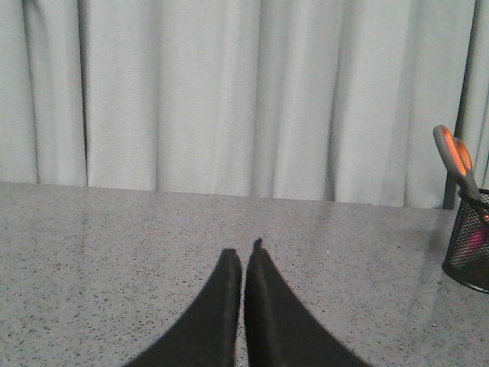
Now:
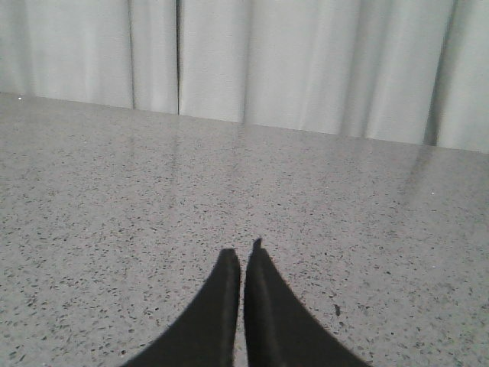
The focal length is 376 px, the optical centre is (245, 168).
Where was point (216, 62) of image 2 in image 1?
[125, 134]
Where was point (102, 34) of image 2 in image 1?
[2, 111]
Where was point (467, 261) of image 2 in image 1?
[354, 318]
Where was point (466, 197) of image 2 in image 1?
[357, 251]
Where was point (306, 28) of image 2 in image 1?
[210, 102]
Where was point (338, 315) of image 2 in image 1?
out of view
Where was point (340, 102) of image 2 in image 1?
[247, 167]
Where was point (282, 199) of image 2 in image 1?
[188, 272]
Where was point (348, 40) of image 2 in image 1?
[248, 113]
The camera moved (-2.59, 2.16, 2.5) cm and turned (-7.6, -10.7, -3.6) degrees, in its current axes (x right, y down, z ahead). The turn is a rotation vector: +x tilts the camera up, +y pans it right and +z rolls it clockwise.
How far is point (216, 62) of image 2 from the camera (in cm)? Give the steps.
In image 1: (125, 134)
Lens distortion: small
With the camera's turn undone = (125, 134) rotated by (7.6, 10.7, 3.6) degrees = (201, 80)
Disparity in y = 80 - 62 = 18 px
Pixels from centre = 80 - 168 = -88 px
Depth = (focal length · move down - pixels from centre · move ahead) / disparity = (376 · 2.16 - (-88) · 2.5) / 18 = (812.16 - (-220)) / 18 = 1032.16 / 18 = 57.3 cm
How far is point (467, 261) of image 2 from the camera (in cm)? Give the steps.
In image 1: (354, 318)
Lens distortion: small
With the camera's turn undone = (354, 318) rotated by (7.6, 10.7, 3.6) degrees = (420, 280)
Disparity in x = 420 - 467 = -47 px
Pixels from centre = 420 - 245 = 175 px
Depth = (focal length · move right - pixels from centre · move ahead) / disparity = (376 · (-2.59) - 175 · 2.5) / (-47) = (-973.84 - 437.5) / (-47) = -1411.34 / (-47) = 30.0 cm
